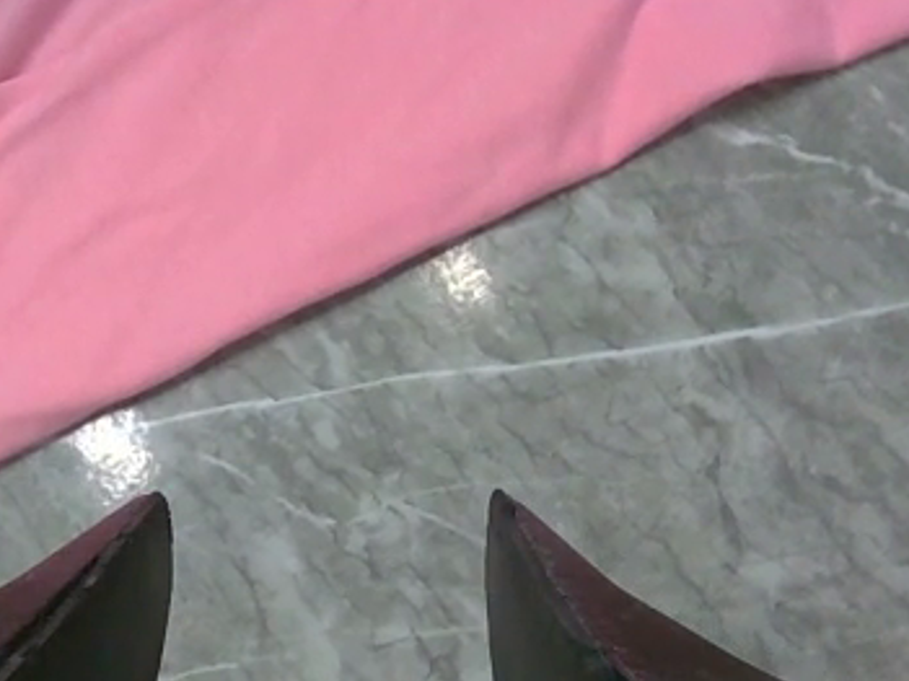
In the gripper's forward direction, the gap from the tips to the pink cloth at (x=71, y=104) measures 19.7 cm.
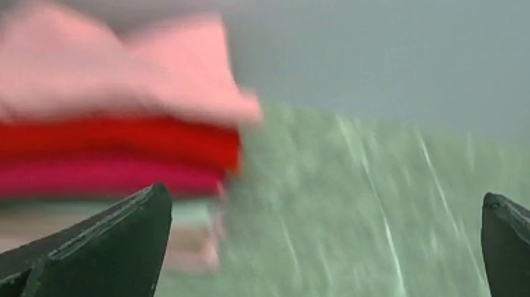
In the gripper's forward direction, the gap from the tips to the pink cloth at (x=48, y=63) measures 27.1 cm.
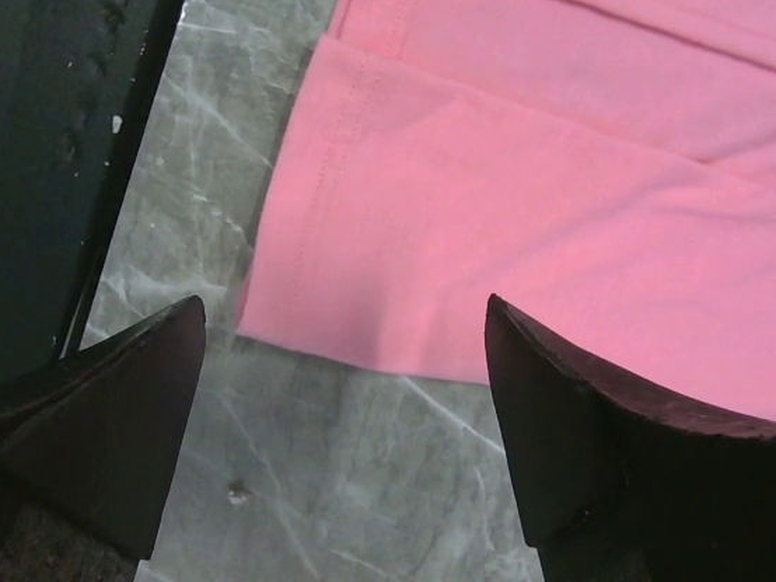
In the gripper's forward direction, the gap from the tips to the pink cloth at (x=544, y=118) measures 9.1 cm.
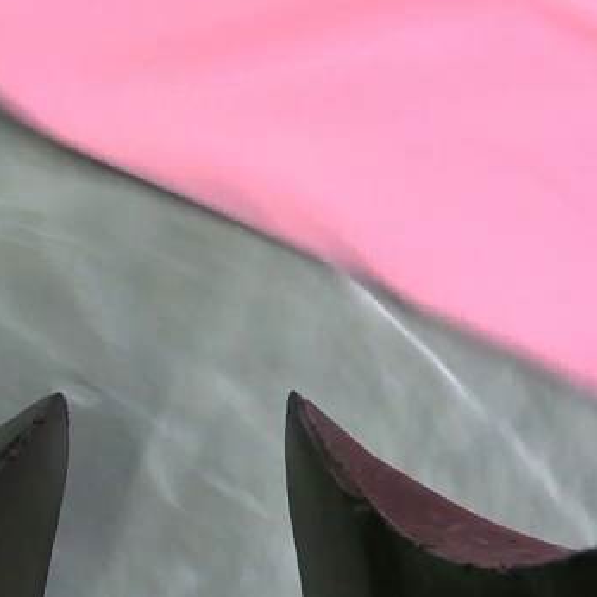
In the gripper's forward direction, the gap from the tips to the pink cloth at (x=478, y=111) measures 9.9 cm.
